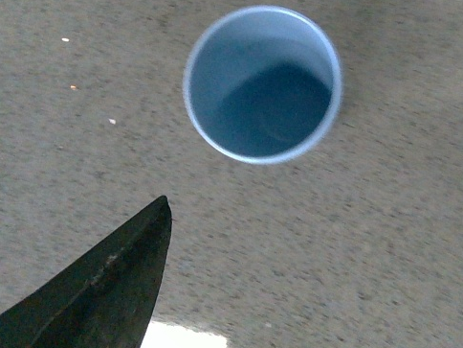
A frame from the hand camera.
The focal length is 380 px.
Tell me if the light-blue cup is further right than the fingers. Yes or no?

no

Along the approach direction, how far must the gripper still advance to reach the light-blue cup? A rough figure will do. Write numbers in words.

eighteen centimetres

